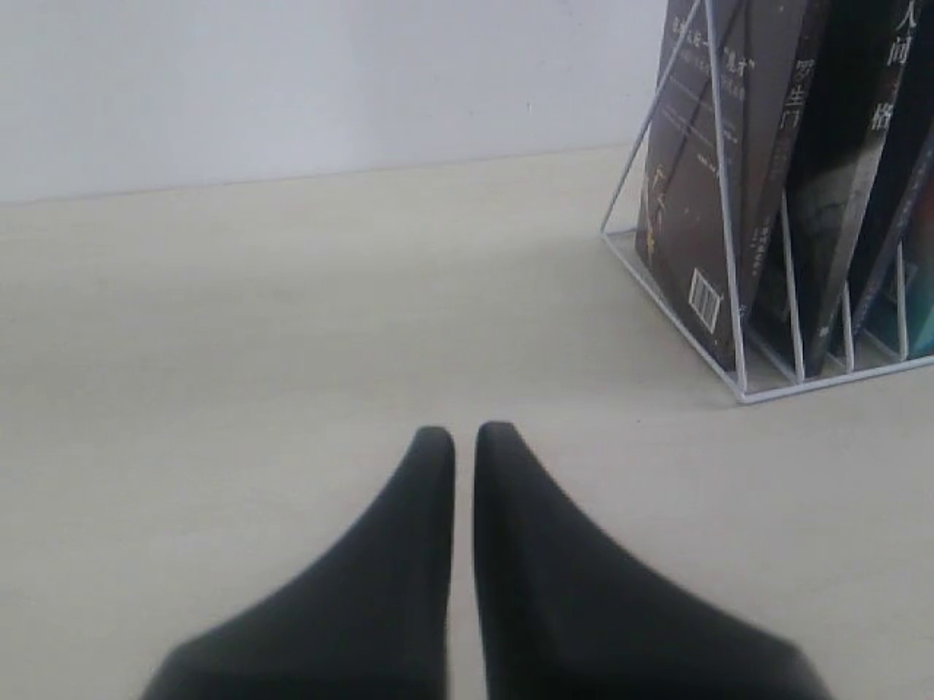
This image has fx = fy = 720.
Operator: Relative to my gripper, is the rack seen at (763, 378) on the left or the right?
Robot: right
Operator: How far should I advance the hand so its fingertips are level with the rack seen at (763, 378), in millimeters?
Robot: 270 millimetres
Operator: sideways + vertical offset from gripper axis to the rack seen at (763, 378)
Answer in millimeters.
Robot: right: 168 millimetres; down: 104 millimetres
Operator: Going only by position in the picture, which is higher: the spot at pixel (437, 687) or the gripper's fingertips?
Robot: the gripper's fingertips
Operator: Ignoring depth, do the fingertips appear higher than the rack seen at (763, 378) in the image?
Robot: no
